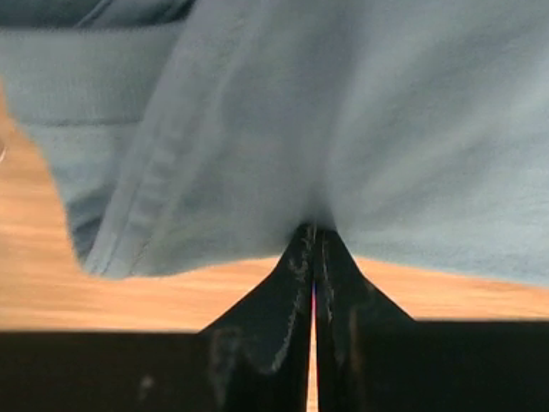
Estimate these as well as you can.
The spot at 20,204 is more remote from the camera than the spot at 53,9 by 0.05 m.
The spot at 130,273 sits 0.16 m from the camera.
From the look of it, the spot at 502,230 is 0.14 m from the camera.
The straight-line distance between the spot at 20,204 and the spot at 310,273 is 0.08 m.
The spot at 310,273 is at a depth of 0.11 m.
The picture puts the spot at 184,94 at a depth of 0.12 m.
